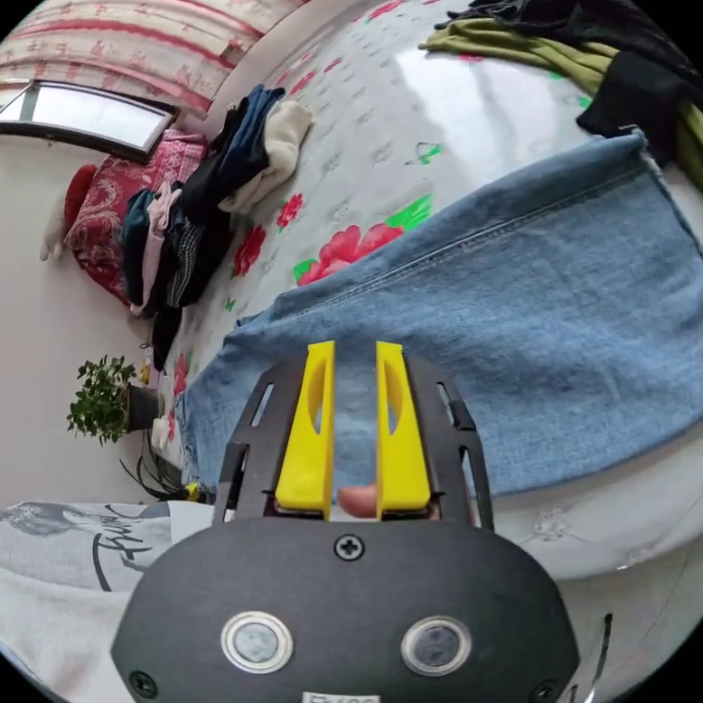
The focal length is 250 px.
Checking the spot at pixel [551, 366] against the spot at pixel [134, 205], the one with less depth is the spot at pixel [551, 366].
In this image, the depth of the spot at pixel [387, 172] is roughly 299 millimetres.
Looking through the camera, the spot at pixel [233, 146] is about 363 millimetres away.
